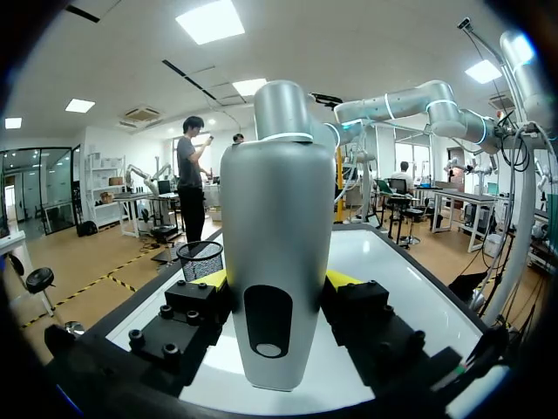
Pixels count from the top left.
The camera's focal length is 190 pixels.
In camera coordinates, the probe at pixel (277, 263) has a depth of 7.9 centimetres.
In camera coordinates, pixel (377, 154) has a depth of 491.4 centimetres.
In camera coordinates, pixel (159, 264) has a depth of 183.3 centimetres.
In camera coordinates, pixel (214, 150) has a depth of 535.1 centimetres.
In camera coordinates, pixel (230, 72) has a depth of 226.9 centimetres.
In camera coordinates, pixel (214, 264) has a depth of 29.4 centimetres.
